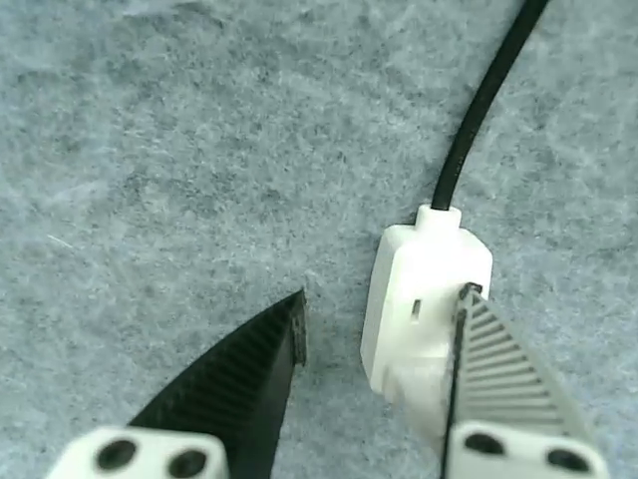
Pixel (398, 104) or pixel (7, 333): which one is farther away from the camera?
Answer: pixel (7, 333)
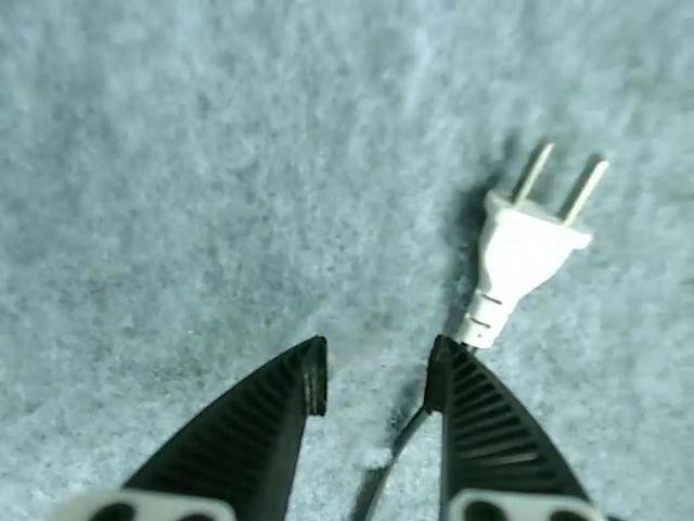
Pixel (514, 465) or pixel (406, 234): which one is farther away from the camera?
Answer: pixel (406, 234)
